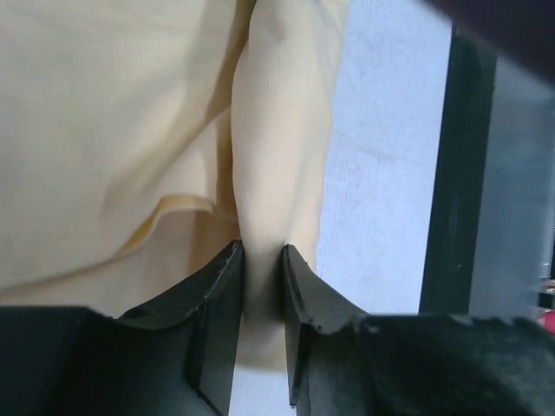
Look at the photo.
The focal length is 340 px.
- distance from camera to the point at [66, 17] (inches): 5.6
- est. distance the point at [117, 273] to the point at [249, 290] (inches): 2.8
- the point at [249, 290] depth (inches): 5.5
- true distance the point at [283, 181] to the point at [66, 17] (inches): 4.5
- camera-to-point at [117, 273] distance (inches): 6.5
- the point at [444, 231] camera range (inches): 15.3
